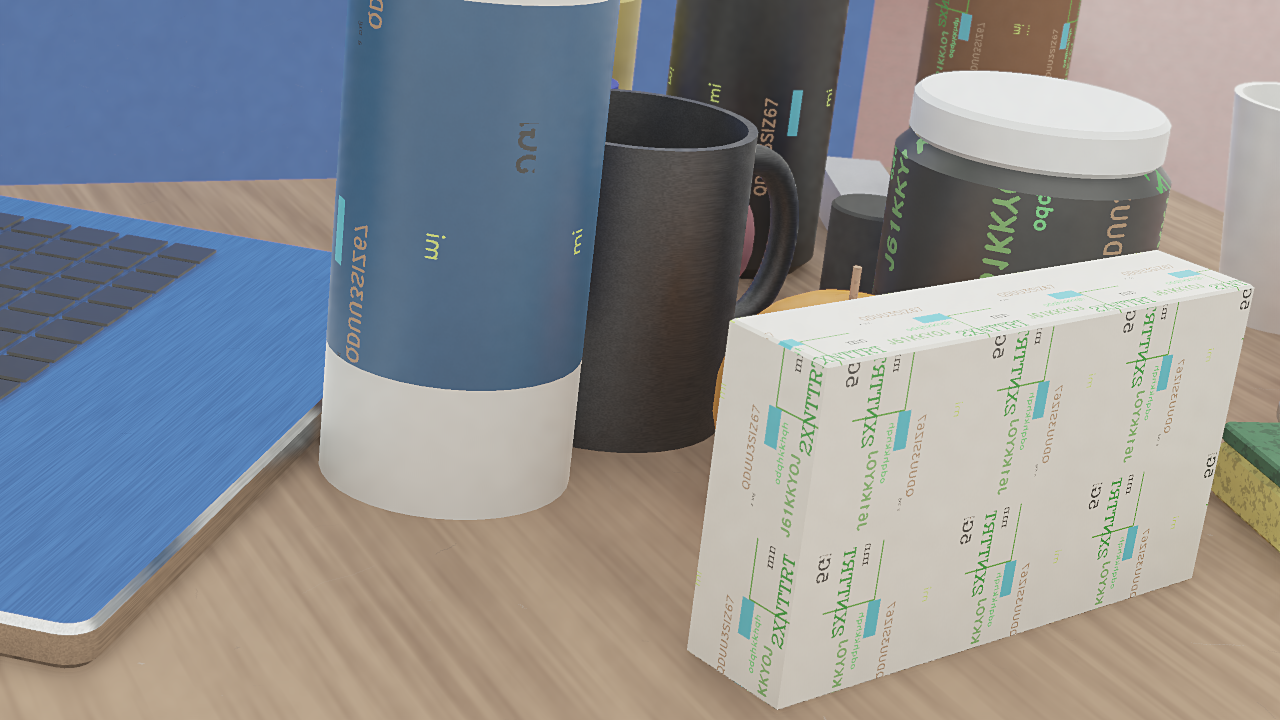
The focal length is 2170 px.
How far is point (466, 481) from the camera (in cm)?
62.1
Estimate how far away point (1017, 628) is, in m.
0.592
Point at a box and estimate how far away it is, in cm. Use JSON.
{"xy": [958, 466], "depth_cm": 55.1}
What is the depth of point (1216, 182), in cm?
383.7
